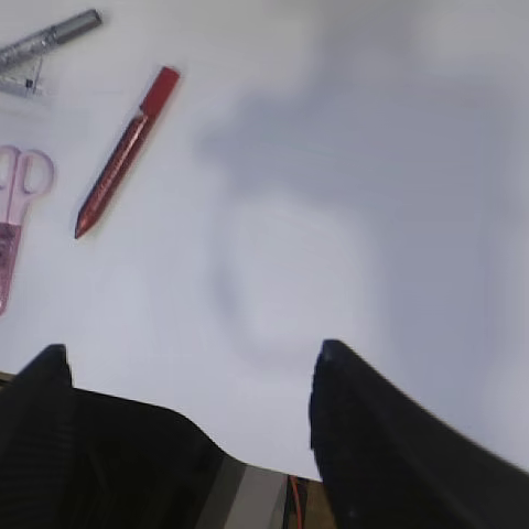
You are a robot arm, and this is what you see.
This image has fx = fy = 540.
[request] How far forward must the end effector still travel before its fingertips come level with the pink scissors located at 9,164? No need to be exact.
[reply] 28 centimeters
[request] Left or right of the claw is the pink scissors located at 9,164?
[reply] left
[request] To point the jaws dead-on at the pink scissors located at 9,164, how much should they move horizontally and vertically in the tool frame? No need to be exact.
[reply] left: 12 centimeters, down: 4 centimeters
